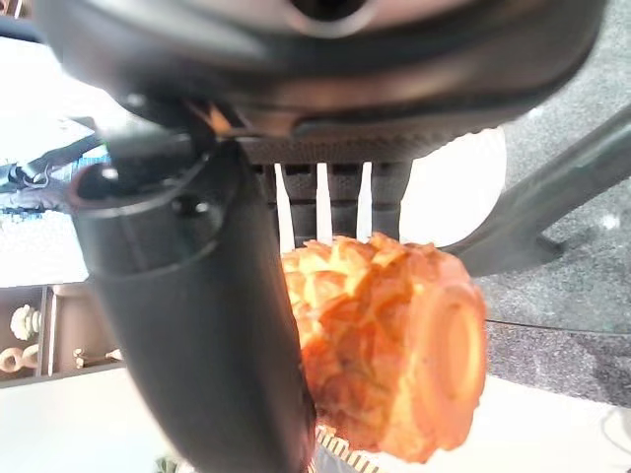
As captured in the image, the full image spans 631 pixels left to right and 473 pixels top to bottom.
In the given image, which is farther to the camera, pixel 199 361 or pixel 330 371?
pixel 330 371

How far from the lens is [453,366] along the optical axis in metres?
0.099

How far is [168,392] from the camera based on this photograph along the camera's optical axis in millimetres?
64

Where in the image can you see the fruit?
[390, 355]

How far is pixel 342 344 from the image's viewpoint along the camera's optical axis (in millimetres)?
96

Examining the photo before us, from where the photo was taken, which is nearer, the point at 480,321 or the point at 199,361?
the point at 199,361

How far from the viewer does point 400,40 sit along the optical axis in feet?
0.147

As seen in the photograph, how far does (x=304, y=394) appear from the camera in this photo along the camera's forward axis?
87 millimetres

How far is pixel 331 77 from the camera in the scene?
0.162 feet

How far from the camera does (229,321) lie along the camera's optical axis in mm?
61

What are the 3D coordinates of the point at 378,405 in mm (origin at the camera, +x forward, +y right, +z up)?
(90, 20, -48)

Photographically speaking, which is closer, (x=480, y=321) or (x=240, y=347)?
(x=240, y=347)

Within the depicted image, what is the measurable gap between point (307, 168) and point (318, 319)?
60 mm

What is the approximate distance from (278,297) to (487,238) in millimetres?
353

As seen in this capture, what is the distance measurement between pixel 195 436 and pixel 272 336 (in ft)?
0.094

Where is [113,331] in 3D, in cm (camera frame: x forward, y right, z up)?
(6.3, -4.1, -1.8)

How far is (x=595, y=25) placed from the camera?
0.158ft

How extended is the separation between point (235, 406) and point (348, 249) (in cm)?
7.0
